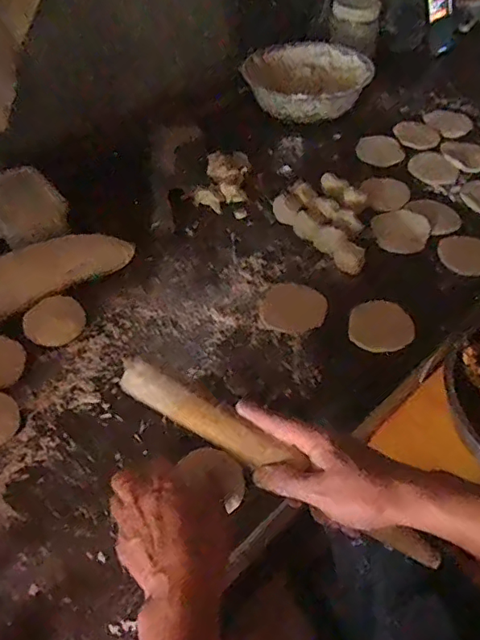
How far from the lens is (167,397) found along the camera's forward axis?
475mm

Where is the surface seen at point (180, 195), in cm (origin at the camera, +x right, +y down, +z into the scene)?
(-8.9, -18.4, 79.5)

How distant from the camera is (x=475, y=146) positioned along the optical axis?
91.6 centimetres

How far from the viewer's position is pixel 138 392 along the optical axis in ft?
1.598

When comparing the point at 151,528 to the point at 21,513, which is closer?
the point at 151,528

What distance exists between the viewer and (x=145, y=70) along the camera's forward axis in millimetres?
857

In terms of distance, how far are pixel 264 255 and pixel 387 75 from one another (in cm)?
76.6

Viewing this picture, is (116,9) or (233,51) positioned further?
(233,51)

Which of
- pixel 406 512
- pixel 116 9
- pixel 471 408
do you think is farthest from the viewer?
pixel 116 9

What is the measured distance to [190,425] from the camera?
1.527 ft

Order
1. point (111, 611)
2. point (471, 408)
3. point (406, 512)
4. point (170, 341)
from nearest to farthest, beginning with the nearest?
point (406, 512) → point (111, 611) → point (170, 341) → point (471, 408)

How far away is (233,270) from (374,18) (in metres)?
0.783

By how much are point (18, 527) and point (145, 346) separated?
0.753ft

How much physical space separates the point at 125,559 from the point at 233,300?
346 mm

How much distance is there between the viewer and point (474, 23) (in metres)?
1.144

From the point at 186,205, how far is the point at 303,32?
21.29 inches

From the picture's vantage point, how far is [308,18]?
106.2 centimetres

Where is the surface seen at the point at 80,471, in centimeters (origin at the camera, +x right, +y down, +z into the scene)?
(-15.4, 14.8, 50.8)

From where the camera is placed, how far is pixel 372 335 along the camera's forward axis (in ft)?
2.032

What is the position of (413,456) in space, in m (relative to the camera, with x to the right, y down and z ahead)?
(0.252, 0.199, 0.758)

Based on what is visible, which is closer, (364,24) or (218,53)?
(218,53)

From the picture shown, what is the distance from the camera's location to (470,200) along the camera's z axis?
32.52 inches

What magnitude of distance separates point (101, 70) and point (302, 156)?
0.339m
